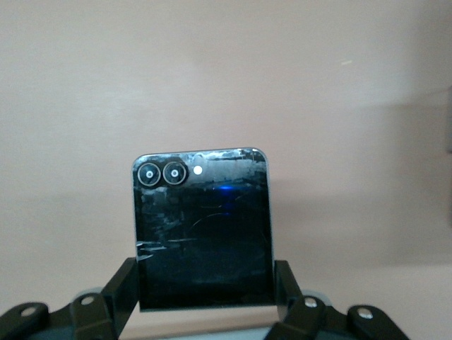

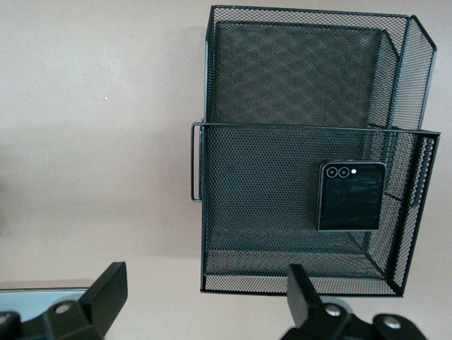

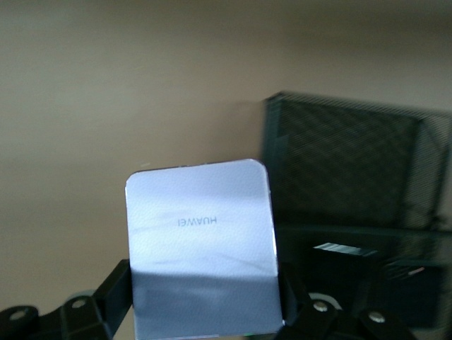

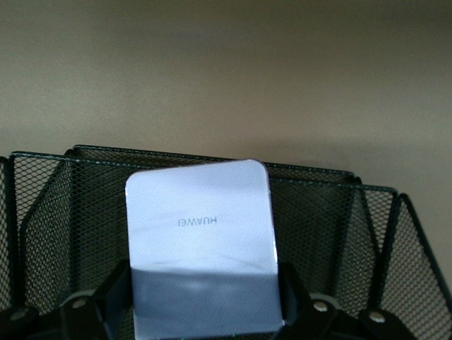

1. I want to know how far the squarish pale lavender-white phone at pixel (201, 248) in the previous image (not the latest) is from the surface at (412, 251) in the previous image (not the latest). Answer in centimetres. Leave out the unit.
27
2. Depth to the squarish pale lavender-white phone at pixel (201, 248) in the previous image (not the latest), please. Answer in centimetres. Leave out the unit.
14
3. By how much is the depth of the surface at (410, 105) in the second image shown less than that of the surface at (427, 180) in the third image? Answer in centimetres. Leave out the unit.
10
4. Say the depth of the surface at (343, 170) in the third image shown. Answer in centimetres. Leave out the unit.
42
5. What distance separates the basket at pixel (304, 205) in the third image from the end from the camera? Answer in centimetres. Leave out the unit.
32
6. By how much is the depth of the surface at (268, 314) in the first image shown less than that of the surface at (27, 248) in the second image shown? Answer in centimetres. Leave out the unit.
13
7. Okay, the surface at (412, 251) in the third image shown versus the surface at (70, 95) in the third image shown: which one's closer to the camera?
surface at (412, 251) in the third image shown
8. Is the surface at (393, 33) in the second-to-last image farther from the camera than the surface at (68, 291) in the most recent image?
yes
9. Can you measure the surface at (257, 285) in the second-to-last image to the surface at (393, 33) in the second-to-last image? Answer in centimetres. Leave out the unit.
43
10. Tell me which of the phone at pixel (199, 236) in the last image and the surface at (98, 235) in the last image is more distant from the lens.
surface at (98, 235) in the last image
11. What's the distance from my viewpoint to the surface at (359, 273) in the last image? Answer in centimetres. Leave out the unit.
21
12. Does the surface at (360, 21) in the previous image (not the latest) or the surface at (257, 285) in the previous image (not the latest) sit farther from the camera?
surface at (360, 21) in the previous image (not the latest)
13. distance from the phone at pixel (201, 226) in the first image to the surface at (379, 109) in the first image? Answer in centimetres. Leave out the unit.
31
